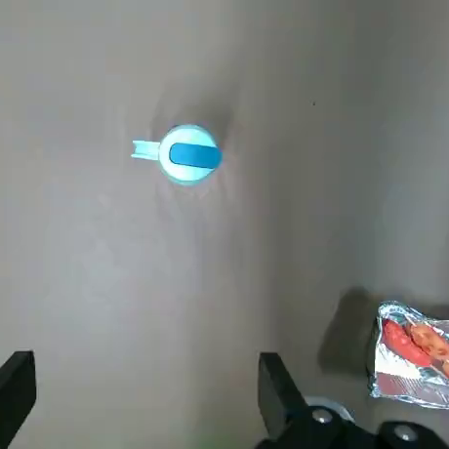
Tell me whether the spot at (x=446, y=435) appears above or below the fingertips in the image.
Below
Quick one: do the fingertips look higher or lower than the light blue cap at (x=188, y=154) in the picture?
Lower
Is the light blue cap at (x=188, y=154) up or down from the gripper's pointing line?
Up
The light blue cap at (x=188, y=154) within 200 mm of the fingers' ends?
Nope
